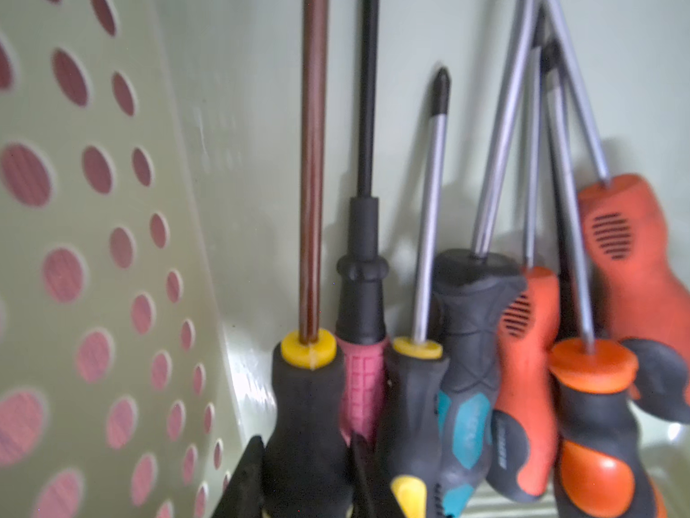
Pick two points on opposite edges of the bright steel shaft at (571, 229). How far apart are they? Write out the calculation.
Actual span ~ 8.1 cm
Edge pixels: (550, 70), (589, 353)
Apparent span = sqrt((589 - 550)**2 + (353 - 70)**2) = 286 px
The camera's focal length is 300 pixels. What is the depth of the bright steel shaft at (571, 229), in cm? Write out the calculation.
Distance from the camera = focal length * actual span / apparent span = 300 * 8.1 / 286 = 8.5 cm
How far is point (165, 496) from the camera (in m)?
0.075
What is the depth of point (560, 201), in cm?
9.7
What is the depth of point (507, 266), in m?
0.090
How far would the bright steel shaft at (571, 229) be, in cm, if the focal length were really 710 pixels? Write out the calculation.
Distance from the camera = focal length * actual span / apparent span = 710 * 8.1 / 286 = 20.1 cm
